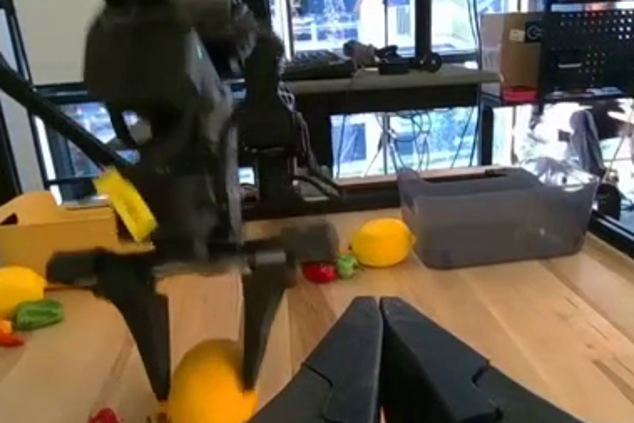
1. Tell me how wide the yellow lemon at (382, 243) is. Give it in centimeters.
About 6.5 cm across.
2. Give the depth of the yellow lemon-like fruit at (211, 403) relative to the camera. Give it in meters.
The depth is 0.317 m.
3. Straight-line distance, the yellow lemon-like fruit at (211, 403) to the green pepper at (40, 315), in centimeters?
roughly 26.3 cm
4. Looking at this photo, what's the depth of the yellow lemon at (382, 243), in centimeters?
57.8 cm or so.
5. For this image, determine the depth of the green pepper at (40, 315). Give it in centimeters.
Roughly 49.1 cm.
